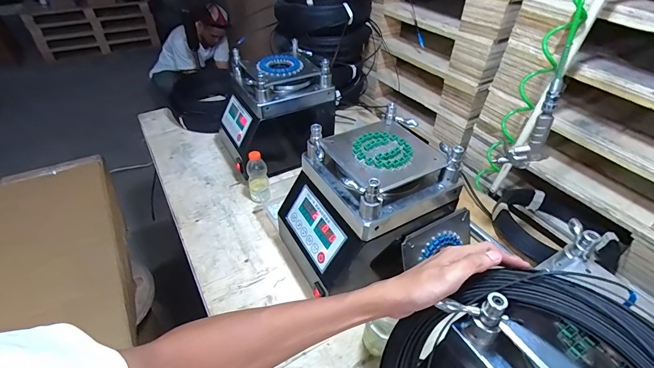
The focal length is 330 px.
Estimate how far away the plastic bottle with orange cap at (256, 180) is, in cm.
84.1
